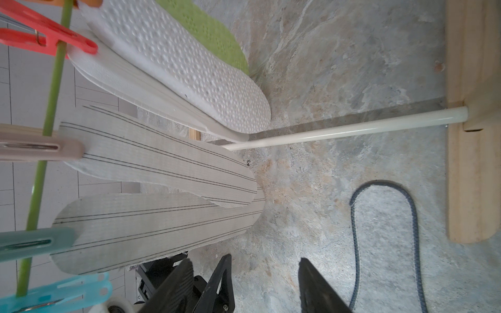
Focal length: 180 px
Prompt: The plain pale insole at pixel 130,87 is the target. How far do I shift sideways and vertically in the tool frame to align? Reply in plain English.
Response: Move 96 millimetres to the left and 77 millimetres up.

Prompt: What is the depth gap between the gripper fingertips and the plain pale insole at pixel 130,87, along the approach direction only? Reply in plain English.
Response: I'd say 97 millimetres.

